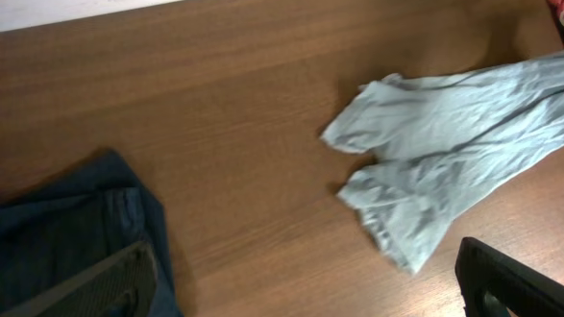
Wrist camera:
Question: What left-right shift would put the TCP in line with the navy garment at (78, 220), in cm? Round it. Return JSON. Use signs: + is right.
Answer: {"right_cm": -28}

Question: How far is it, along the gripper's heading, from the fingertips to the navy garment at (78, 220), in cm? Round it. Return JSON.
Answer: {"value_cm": 23}

